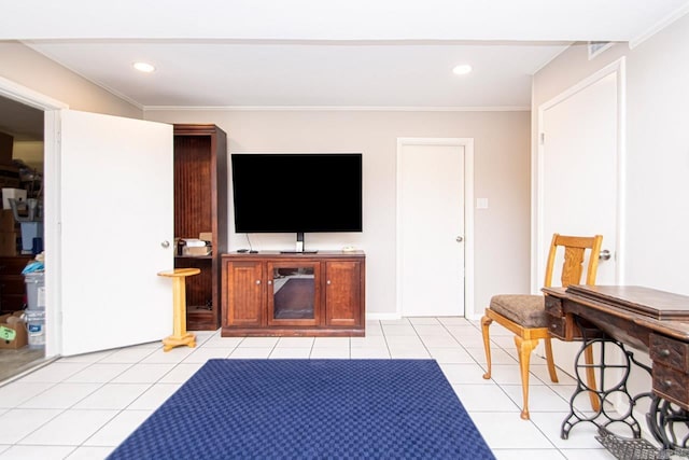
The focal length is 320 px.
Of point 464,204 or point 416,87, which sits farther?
point 464,204

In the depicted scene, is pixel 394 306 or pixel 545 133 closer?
pixel 545 133

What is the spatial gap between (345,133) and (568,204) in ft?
7.36

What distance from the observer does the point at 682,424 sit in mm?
1572

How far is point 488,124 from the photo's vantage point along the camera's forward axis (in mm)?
3568

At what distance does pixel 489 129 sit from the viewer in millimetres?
3574

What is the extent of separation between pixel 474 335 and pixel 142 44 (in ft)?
12.1

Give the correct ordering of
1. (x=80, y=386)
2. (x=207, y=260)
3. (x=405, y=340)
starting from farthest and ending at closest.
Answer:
(x=207, y=260)
(x=405, y=340)
(x=80, y=386)

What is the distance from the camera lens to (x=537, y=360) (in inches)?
103

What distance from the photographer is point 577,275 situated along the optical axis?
6.57ft

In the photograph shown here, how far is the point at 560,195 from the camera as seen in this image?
2361mm

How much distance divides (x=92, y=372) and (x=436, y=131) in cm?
384

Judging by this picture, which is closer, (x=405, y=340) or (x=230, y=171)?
(x=405, y=340)

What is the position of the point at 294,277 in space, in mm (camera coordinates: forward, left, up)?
(3145, 497, -470)

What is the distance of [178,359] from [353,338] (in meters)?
1.52

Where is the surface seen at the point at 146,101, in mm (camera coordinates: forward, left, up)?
(3385, 2109, 1368)

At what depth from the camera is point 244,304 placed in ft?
10.1

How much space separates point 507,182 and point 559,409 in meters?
2.40

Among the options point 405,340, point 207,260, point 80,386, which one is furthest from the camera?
point 207,260

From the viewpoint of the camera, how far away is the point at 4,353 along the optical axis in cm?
269

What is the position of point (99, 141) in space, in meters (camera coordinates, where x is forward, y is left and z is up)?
(2.65, 2.05, 0.74)

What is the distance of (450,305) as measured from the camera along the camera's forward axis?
146 inches

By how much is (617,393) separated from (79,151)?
4.20m
